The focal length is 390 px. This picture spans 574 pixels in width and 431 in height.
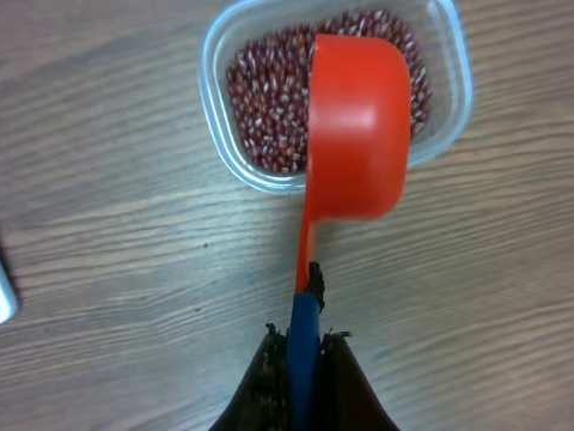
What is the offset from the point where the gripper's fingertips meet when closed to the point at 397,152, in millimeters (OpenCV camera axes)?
(24, -52, 13)

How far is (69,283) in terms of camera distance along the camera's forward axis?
12.03 inches

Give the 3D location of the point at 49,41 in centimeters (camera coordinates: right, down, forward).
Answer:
(-17.0, -12.6, 29.1)

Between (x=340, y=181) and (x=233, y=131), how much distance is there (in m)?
0.141

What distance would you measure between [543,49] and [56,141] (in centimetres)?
38.7

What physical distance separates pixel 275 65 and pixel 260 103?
2.6 centimetres

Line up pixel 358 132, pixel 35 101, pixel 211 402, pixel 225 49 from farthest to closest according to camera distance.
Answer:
1. pixel 211 402
2. pixel 35 101
3. pixel 225 49
4. pixel 358 132

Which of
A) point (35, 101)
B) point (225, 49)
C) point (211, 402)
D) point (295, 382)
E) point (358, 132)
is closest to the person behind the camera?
point (295, 382)

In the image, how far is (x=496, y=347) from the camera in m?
0.320

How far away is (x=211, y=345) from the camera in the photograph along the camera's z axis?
0.313m

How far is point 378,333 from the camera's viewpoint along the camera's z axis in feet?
1.036

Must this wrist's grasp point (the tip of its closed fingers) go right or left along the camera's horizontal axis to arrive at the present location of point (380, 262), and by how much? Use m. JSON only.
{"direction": "right", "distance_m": 0.069}

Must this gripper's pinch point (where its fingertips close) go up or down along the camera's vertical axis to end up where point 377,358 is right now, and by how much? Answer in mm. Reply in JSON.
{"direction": "down", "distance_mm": 84}

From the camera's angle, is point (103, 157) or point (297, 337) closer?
point (297, 337)

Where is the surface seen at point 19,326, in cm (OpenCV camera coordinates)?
(-20.0, 8.3, 30.7)

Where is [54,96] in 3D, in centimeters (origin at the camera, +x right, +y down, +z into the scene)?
(-16.9, -8.7, 29.5)

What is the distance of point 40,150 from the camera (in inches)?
11.70

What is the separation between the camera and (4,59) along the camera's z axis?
29.2 centimetres

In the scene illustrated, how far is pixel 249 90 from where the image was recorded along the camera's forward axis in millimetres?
252

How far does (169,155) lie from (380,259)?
0.183 metres

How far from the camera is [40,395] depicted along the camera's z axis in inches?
12.29

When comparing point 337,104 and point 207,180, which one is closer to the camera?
point 337,104

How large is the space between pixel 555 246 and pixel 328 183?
11.78 inches

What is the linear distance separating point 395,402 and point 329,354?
0.287 meters

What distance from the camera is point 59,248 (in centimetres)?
30.3

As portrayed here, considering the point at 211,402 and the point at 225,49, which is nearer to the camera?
the point at 225,49

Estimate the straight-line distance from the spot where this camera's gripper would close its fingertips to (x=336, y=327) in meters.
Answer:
0.229
